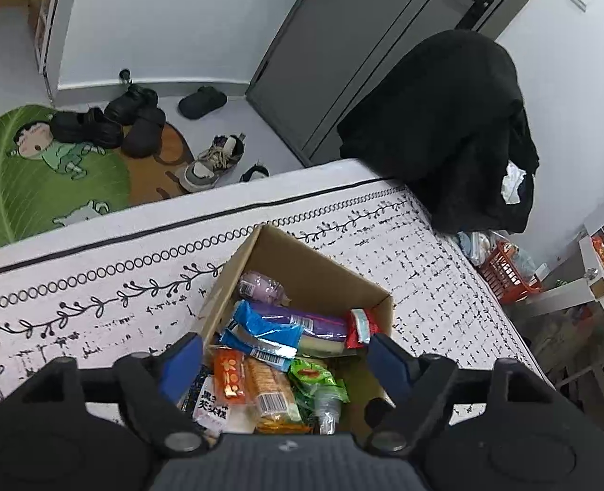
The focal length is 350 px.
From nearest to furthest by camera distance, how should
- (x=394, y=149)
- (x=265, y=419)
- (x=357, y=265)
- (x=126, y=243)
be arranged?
(x=265, y=419) < (x=126, y=243) < (x=357, y=265) < (x=394, y=149)

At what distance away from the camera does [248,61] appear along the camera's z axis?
1409 millimetres

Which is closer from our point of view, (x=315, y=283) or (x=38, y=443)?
(x=38, y=443)

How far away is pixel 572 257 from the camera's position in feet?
2.721

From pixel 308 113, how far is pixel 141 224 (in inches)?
46.10

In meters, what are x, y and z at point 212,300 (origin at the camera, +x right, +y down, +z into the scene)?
(-0.079, 0.048, 0.301)

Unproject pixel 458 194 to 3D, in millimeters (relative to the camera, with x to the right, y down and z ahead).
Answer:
(296, -96, 615)

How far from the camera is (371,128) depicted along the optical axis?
0.674 metres

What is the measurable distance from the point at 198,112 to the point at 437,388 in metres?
1.392

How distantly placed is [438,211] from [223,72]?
1.182 metres

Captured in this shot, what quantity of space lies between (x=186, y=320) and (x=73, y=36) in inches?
42.21

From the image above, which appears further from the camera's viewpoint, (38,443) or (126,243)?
(126,243)

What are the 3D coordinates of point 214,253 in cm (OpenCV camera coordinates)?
(-9.8, 0.8, 38.6)

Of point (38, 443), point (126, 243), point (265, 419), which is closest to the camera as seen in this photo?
point (38, 443)

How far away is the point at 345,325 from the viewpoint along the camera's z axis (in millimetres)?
328

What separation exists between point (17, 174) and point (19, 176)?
0.044ft

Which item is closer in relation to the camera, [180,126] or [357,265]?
[357,265]

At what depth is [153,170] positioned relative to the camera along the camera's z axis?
39.61 inches

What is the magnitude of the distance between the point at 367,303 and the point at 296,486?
0.312 metres

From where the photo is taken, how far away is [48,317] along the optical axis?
246 mm

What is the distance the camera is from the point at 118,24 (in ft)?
2.879

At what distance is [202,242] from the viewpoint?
1.257 ft

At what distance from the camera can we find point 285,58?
1.386 m
